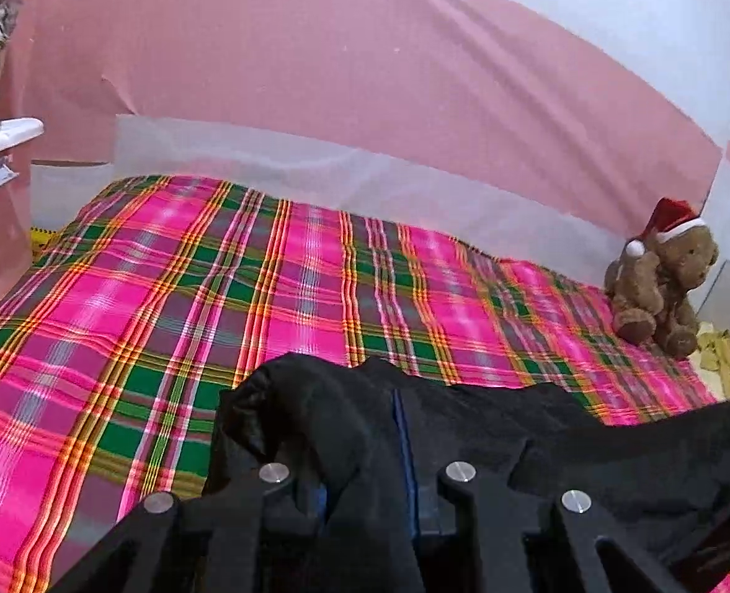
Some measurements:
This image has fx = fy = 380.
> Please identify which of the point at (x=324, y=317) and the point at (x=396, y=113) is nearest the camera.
The point at (x=324, y=317).
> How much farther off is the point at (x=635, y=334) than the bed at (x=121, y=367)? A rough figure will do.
45 cm.
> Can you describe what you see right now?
I see black fabric at my gripper's fingers over a pink and green checked cloth, with a brown stuffed bear in a red and white hat at the right and a pink and white wall behind.
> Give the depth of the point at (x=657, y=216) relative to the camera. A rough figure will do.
80 cm.
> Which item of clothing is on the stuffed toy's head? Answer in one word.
Hat
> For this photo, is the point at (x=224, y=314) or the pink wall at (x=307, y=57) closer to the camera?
The point at (x=224, y=314).
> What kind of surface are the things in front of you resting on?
A bright plaid cloth
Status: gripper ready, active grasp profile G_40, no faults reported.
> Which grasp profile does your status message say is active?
The active grasp profile is G_40.
